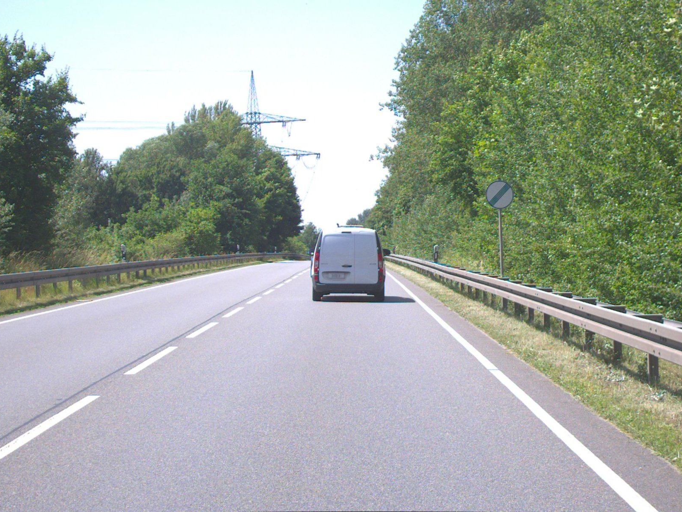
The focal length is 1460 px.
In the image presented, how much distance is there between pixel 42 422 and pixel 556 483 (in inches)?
178

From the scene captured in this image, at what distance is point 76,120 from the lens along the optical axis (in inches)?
2028

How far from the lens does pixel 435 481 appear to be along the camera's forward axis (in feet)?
29.7

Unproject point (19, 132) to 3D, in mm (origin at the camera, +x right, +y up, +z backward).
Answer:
(-10880, 4127, -49535)

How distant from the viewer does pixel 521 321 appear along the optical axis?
25101 millimetres

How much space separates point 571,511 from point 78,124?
4500 cm

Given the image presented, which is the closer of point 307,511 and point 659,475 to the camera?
point 307,511

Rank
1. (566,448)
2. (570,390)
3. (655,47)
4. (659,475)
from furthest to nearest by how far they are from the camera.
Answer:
(655,47), (570,390), (566,448), (659,475)

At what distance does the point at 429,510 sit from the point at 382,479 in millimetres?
1109

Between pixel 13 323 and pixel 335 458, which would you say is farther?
pixel 13 323

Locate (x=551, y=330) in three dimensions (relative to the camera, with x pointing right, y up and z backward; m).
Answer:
(3.23, -1.13, -22.40)

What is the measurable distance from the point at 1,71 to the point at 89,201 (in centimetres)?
986

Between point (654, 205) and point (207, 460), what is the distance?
15929 mm

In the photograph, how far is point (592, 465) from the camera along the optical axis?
9.69 metres

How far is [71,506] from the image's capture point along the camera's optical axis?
8.18 m

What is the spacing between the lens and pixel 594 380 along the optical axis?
15.2 meters

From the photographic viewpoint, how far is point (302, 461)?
981cm

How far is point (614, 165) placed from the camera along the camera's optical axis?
25.0 m

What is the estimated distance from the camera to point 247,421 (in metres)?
12.0

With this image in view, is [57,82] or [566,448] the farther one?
[57,82]

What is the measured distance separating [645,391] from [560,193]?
65.6ft

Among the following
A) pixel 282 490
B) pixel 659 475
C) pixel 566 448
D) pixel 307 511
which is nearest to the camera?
pixel 307 511

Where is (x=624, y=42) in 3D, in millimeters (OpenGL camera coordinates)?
(4655, 3478, -23893)
